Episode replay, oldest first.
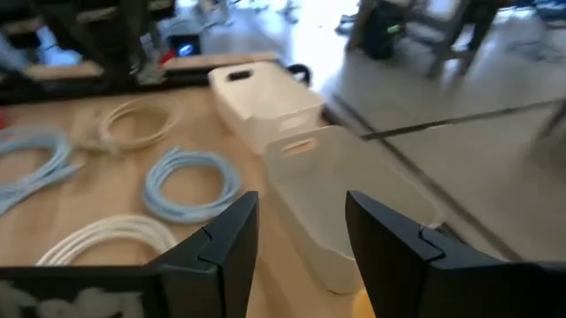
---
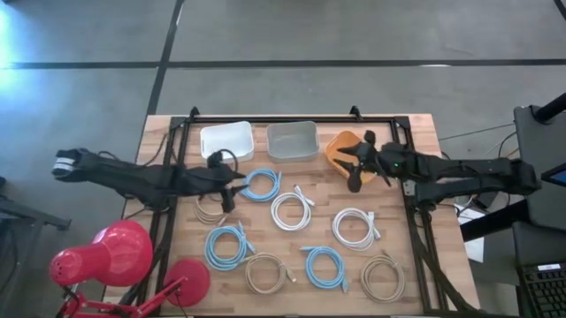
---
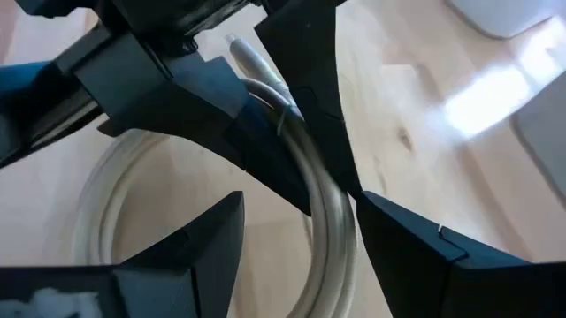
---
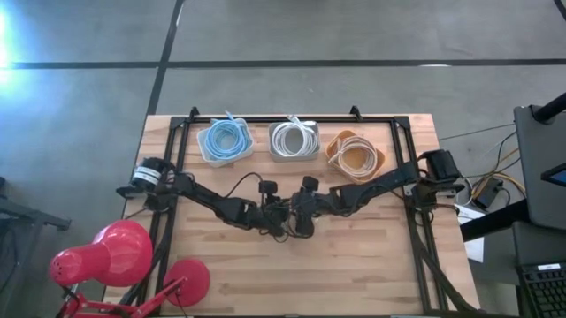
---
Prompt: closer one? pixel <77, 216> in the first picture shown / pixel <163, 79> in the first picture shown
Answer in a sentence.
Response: Pixel <77, 216> in the first picture shown is the nearer one.

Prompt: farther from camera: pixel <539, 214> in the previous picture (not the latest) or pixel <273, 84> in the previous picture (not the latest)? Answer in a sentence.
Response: Pixel <539, 214> in the previous picture (not the latest) is more distant.

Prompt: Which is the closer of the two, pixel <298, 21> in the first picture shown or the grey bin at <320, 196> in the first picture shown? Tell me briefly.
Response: The grey bin at <320, 196> in the first picture shown.

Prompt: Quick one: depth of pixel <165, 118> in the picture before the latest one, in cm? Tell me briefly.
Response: Roughly 8.3 cm from the viewpoint.

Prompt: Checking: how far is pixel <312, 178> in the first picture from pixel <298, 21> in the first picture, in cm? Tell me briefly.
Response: ~438.8 cm

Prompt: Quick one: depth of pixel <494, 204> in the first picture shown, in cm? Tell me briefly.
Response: Estimated at 168.0 cm.

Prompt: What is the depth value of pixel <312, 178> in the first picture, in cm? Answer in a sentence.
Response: It's 44.6 cm away.

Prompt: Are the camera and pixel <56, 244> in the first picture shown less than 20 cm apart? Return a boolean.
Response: False

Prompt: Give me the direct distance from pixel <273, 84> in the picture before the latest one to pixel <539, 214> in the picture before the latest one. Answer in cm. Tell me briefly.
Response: About 19.2 cm.

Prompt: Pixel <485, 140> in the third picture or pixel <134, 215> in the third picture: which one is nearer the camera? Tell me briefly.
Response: Closer: pixel <134, 215> in the third picture

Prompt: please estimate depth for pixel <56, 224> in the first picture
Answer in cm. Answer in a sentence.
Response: I'd estimate 34.4 cm.

